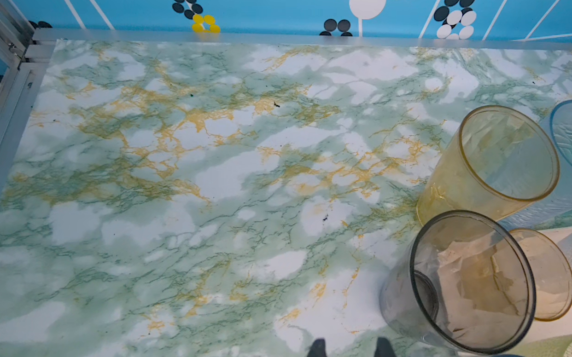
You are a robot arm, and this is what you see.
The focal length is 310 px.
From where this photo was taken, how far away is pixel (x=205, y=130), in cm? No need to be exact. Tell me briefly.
Depth: 40 cm.
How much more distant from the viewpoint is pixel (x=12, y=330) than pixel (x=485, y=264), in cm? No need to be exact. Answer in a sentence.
Pixel (x=12, y=330) is 11 cm farther back.
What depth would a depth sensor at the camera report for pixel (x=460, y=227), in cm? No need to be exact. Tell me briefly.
Around 21 cm.
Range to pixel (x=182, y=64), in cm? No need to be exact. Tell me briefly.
About 44 cm from the camera.
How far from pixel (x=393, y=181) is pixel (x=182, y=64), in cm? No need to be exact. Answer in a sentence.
It's about 31 cm.
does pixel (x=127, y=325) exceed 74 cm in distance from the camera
no
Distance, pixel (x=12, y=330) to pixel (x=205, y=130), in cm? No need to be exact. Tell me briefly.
23 cm or so.
